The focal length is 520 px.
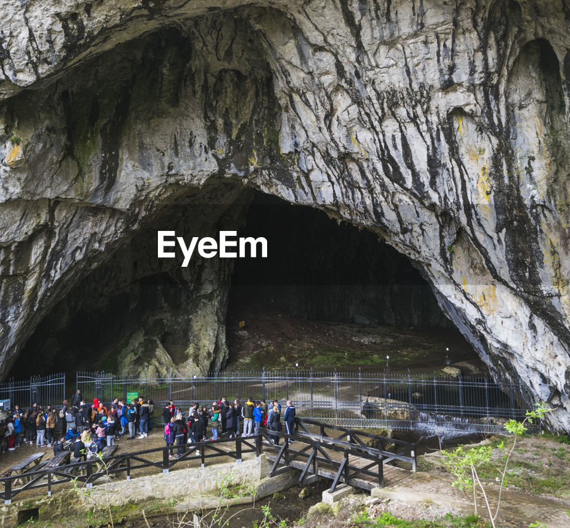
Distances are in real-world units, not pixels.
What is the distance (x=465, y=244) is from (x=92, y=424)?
1025cm

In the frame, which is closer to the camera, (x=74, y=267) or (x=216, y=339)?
(x=74, y=267)

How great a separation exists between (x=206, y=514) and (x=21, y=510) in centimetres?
346

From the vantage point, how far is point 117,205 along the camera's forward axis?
15228 mm

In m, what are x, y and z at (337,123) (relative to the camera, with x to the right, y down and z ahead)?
(1.27, -3.42, 12.68)

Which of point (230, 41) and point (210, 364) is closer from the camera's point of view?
point (230, 41)

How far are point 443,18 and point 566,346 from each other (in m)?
7.47

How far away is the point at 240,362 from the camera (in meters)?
20.8

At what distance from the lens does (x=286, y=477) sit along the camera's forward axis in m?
11.9

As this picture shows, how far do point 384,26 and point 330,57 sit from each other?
1.44 m

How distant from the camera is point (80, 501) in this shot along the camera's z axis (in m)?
10.1

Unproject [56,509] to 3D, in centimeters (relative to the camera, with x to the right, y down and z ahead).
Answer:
(-442, 472, 999)

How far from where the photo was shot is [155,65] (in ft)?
47.0

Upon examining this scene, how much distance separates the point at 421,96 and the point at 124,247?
12711 mm

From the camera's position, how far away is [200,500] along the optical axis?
11.1 m

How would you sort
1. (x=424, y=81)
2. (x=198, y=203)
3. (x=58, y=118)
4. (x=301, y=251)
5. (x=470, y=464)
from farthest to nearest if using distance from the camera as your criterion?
1. (x=301, y=251)
2. (x=198, y=203)
3. (x=58, y=118)
4. (x=424, y=81)
5. (x=470, y=464)

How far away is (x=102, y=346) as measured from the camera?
20650 mm

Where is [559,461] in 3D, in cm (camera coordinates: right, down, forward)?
(603, 434, 1217)

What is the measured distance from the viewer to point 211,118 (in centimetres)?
1499

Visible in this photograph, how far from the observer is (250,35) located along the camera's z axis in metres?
13.2

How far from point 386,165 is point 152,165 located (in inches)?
272

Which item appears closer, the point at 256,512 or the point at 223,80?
the point at 256,512

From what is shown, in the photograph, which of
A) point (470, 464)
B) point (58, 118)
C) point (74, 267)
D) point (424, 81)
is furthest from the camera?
point (74, 267)
